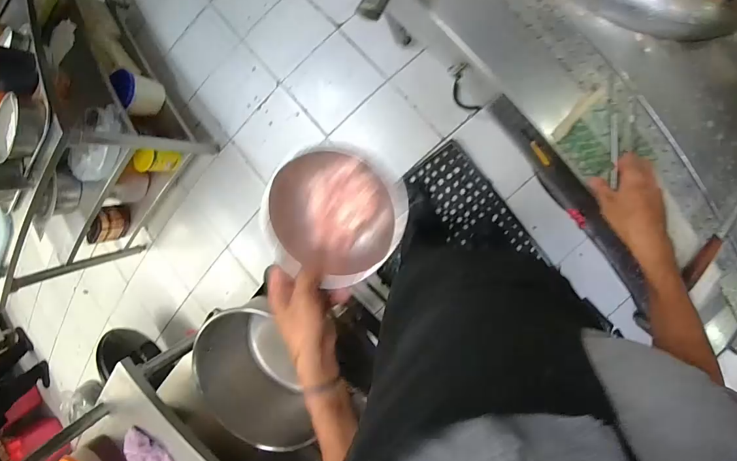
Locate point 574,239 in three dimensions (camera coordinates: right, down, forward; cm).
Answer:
(72.3, 2.8, 129.3)

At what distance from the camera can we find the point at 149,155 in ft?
3.743

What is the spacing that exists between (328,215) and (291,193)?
0.201 feet

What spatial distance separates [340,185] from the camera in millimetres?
502

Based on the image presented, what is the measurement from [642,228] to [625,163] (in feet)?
0.327

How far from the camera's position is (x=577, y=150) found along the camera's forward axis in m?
0.511

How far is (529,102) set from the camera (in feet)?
1.793

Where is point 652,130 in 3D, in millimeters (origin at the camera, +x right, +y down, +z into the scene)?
(457, -176, 530)

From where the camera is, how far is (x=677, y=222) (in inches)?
18.40

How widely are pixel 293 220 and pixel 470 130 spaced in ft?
3.108

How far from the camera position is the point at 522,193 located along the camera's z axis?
1.312 metres

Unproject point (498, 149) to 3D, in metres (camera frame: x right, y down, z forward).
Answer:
(0.433, -0.279, 1.297)

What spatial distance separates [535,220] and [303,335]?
1.094m

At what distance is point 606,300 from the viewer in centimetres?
125.8

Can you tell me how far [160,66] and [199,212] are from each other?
71.9 centimetres

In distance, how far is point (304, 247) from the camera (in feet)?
1.792

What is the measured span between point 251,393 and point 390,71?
1133 mm

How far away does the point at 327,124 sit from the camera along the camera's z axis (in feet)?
4.660

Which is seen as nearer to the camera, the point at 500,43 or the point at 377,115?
the point at 500,43
